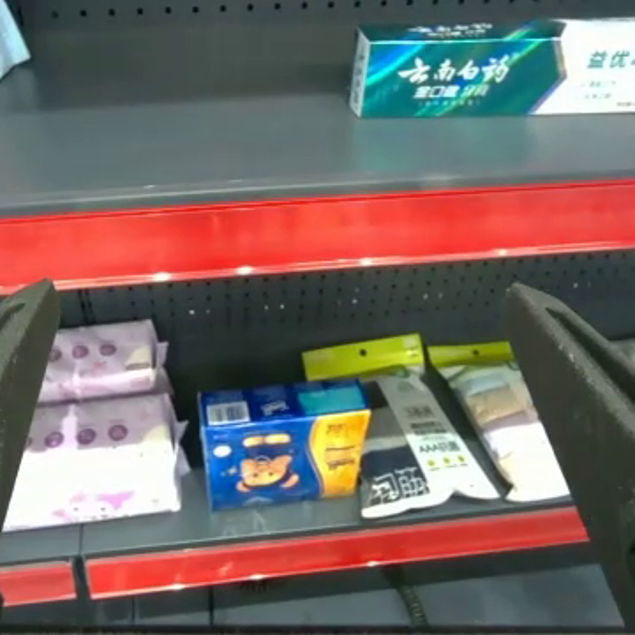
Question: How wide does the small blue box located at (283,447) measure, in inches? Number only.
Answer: 6.3

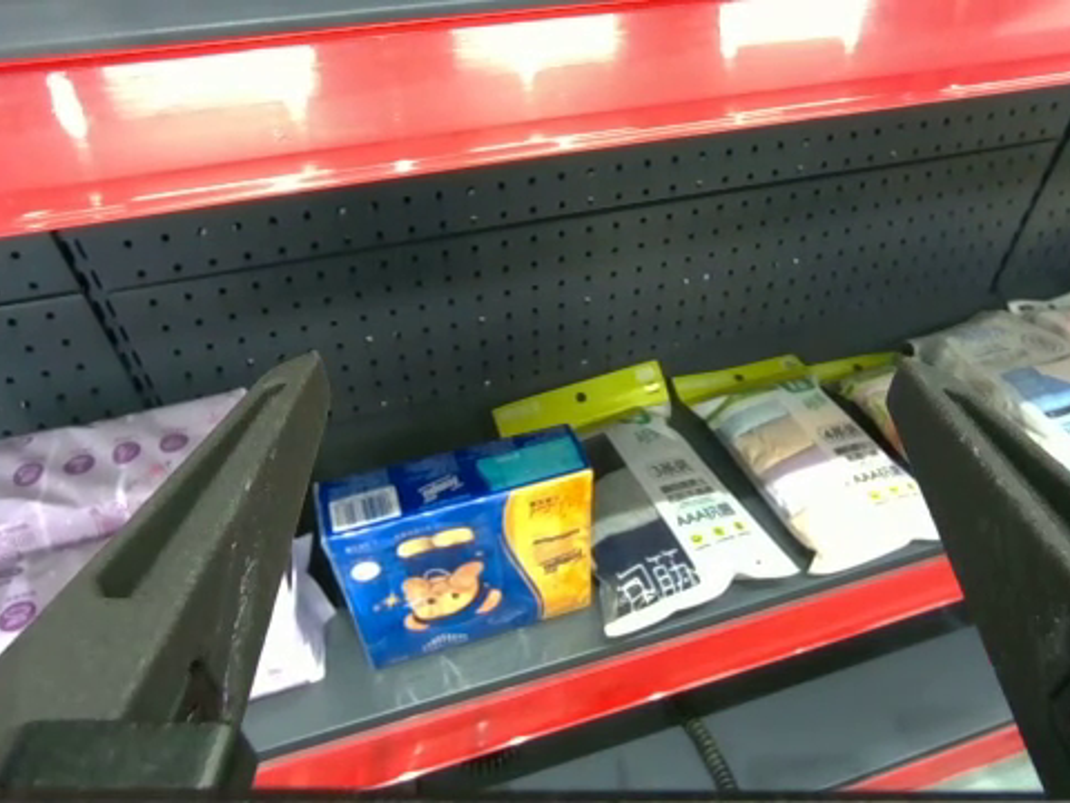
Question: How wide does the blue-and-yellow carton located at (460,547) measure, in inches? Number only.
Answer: 6.2

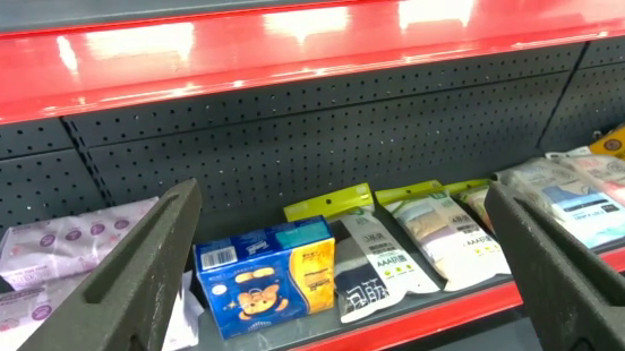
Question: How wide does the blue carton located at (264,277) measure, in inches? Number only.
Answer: 6.3

